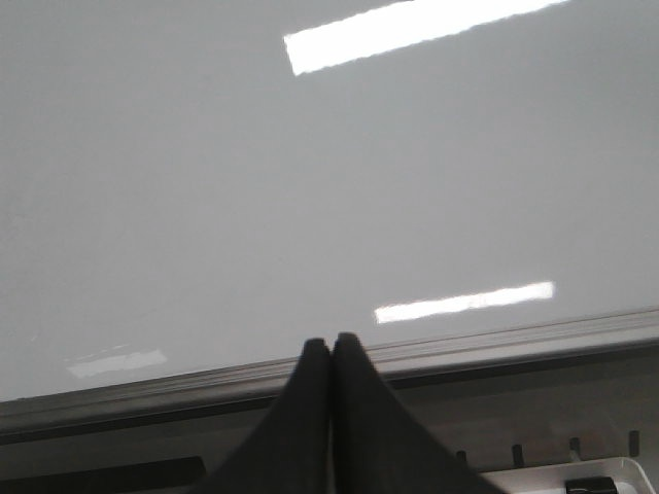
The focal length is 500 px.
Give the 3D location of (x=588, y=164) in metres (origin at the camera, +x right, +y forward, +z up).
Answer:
(0.153, 0.306, 0.043)

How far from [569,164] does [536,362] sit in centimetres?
12.1

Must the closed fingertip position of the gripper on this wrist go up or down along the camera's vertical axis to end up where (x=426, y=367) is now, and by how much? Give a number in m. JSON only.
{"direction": "down", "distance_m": 0.047}

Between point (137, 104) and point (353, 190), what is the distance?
0.176 meters

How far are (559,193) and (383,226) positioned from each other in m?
0.107

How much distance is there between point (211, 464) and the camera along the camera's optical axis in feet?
1.263

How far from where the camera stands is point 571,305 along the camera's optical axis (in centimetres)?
29.5

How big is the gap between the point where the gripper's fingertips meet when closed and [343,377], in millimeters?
25

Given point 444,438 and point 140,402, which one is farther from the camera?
point 444,438

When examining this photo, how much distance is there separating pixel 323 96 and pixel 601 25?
0.594 ft

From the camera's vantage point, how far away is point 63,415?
33.7cm

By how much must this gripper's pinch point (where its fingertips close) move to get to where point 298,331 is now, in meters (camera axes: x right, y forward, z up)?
(-0.023, 0.202, -0.029)

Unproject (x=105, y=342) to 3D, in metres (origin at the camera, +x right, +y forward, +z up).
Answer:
(-0.154, 0.342, -0.071)

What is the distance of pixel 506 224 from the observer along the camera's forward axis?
1.012 ft

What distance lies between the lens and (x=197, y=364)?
328mm

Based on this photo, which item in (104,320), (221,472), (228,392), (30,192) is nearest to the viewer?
(221,472)

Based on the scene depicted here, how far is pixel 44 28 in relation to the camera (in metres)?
0.401

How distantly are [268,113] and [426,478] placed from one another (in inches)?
12.44

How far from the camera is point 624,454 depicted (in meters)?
0.366

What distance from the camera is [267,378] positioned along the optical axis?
0.316 m

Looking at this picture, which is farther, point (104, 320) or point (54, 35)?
point (54, 35)

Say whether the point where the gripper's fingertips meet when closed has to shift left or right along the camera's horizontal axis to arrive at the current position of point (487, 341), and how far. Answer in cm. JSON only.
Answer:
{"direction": "right", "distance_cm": 9.0}

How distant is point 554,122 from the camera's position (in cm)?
31.5

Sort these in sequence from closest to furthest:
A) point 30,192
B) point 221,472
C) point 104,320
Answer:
point 221,472
point 104,320
point 30,192

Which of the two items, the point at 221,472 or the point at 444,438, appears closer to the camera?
the point at 221,472

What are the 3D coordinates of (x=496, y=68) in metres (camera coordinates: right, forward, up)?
(0.105, 0.328, 0.108)

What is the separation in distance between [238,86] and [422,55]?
130mm
